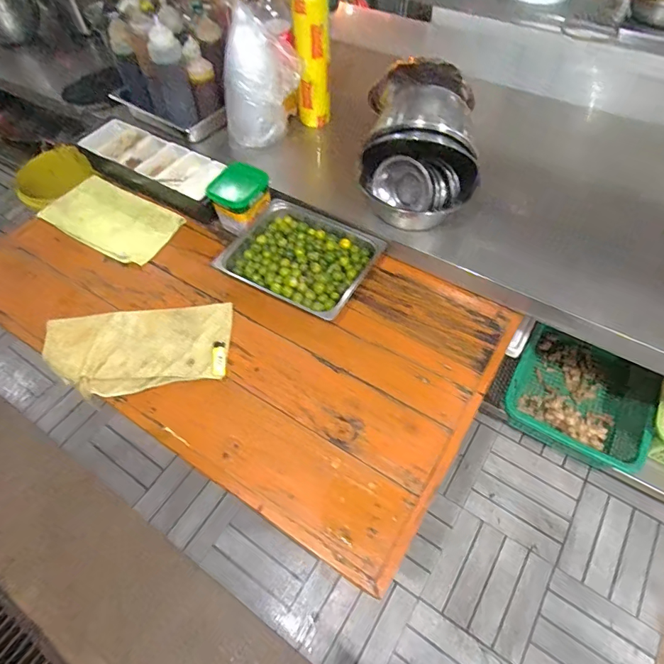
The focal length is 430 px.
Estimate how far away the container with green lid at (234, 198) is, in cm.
106.2
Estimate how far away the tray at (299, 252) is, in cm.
102.9
